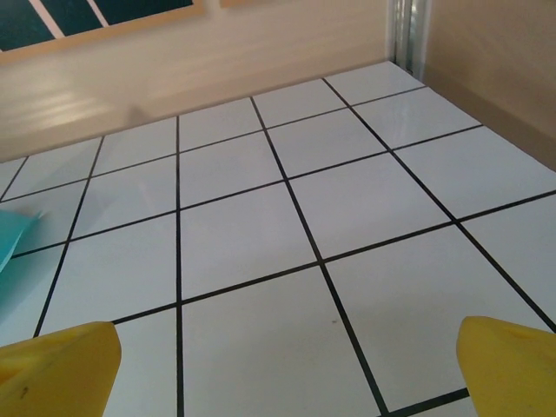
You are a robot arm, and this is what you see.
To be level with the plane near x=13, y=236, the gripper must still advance 0.18 m.
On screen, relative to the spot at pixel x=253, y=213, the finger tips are lower.
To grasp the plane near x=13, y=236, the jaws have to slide left.
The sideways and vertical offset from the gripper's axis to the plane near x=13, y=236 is 0.23 m left and 0.08 m down.
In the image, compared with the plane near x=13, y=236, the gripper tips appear lower.
